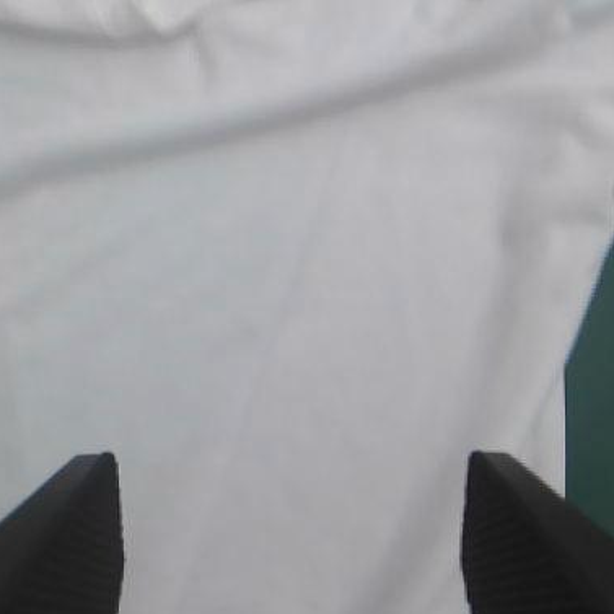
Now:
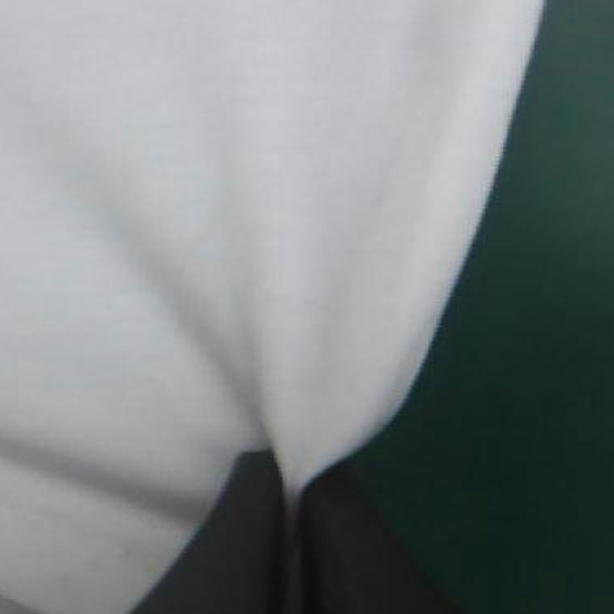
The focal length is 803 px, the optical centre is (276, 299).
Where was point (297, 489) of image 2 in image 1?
on the gripper
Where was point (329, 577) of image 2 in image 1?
on the gripper
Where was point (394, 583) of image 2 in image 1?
on the gripper
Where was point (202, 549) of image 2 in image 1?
on the gripper
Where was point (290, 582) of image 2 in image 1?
on the gripper
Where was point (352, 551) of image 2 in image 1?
on the gripper
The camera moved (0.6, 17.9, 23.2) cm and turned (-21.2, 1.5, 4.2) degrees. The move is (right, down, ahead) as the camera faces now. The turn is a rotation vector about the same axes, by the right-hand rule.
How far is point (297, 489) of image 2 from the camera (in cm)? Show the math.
In image 1: it moves with the camera, so can't triangulate
Depth ≈ 10.7 cm
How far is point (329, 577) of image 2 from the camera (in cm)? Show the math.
In image 1: it moves with the camera, so can't triangulate
Depth ≈ 8.5 cm
